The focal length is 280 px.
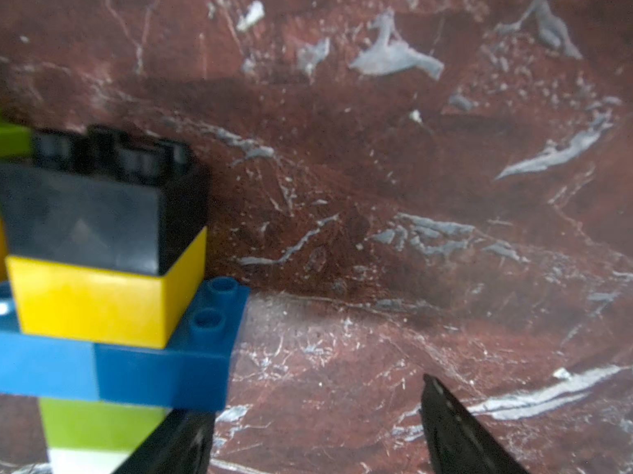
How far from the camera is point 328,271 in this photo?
10.1 centimetres

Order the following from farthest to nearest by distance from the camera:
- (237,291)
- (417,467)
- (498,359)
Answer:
(417,467) → (498,359) → (237,291)

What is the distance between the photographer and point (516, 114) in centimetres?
8.4

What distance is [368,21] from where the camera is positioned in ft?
0.24

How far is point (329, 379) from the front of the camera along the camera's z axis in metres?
0.12

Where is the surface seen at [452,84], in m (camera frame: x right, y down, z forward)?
(0.040, -0.042, 0.080)

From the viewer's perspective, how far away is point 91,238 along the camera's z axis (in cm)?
6.2

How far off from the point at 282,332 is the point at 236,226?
44 millimetres

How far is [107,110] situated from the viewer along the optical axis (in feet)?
0.26

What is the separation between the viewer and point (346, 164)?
87 millimetres

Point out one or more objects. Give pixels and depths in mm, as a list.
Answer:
- black brick (101, 213): 61 mm

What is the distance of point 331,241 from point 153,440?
0.07m

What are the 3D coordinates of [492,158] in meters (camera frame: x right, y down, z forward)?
(0.057, -0.024, 0.089)

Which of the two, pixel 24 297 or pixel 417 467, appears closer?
pixel 24 297

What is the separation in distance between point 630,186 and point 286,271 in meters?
0.12

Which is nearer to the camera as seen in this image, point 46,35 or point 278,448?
point 46,35

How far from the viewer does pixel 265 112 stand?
0.08 metres

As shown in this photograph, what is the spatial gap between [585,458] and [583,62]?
191 mm
